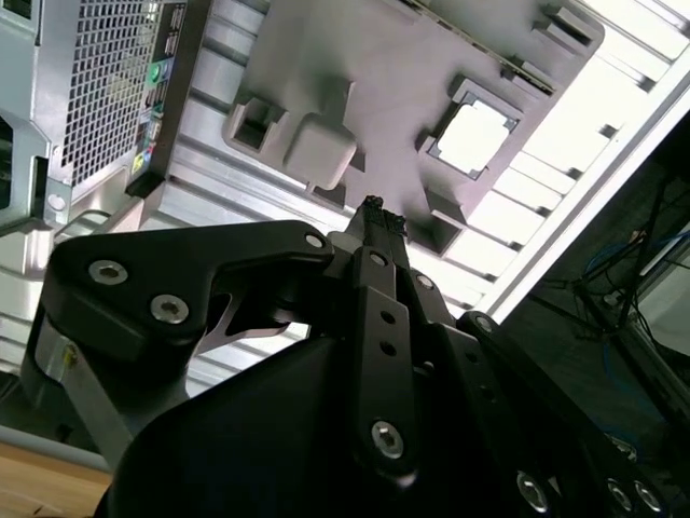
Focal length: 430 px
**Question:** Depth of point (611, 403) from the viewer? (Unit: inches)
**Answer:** The z-distance from the camera to point (611, 403) is 66.6 inches.

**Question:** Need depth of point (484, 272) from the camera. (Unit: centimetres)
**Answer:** Point (484, 272) appears at a camera distance of 41.4 centimetres.

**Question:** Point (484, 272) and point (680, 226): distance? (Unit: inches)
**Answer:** A straight line from point (484, 272) to point (680, 226) would be 47.5 inches long.

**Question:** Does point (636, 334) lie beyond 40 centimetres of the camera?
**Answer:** Yes.

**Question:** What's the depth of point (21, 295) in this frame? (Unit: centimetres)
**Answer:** Seen from the camera, point (21, 295) lies at a depth of 22.8 centimetres.

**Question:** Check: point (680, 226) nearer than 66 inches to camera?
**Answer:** Yes.

